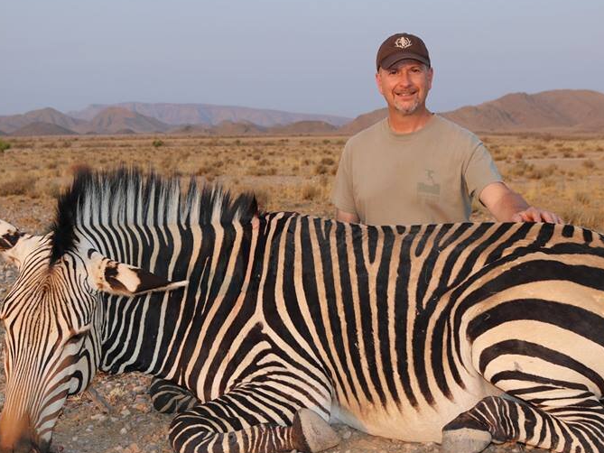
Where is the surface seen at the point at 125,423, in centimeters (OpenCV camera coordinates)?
(-113, 126, 444)

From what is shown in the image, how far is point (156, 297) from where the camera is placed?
4096mm

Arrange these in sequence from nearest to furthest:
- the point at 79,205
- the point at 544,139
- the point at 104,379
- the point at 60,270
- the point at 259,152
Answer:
1. the point at 60,270
2. the point at 79,205
3. the point at 104,379
4. the point at 259,152
5. the point at 544,139

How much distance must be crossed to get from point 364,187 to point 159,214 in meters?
1.87

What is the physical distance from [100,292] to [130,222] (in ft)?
2.43

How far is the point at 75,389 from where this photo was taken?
3531 mm

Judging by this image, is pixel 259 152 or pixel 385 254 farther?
pixel 259 152

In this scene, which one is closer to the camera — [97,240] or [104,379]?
[97,240]

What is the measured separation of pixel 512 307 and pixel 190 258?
6.14ft

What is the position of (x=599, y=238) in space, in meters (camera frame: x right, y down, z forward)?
(1.70, 0.07, 3.92)

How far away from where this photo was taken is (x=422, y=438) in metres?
3.98

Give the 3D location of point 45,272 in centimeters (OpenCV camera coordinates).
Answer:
(-125, 22, 338)

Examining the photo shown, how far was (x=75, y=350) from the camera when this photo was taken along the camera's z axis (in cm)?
342

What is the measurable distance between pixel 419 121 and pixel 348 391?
7.82 ft

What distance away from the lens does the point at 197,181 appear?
182 inches

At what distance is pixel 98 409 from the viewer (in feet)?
15.1

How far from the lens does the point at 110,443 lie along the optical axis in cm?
414

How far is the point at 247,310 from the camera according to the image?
13.3ft

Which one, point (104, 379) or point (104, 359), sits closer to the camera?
point (104, 359)

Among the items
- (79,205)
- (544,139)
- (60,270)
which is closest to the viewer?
(60,270)

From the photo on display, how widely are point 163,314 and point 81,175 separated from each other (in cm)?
95

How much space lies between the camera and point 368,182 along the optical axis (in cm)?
552

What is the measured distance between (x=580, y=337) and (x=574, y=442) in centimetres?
56
